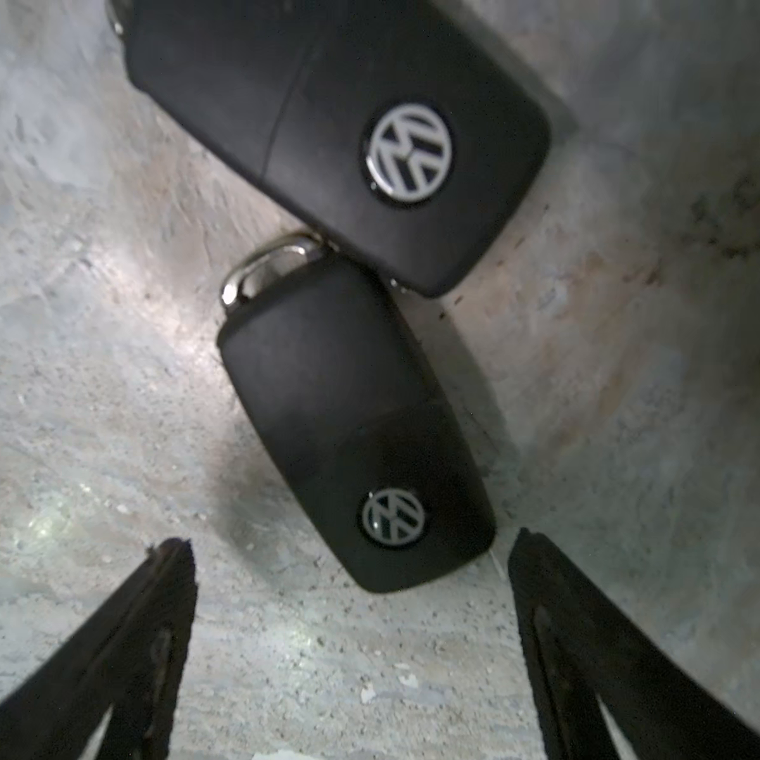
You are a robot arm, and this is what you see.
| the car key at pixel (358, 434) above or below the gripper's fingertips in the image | Above. |
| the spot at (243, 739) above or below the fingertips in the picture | Below. |
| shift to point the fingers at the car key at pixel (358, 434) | 0.1 in to the right, 1.6 in up. |
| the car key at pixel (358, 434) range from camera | 3.3 in. |
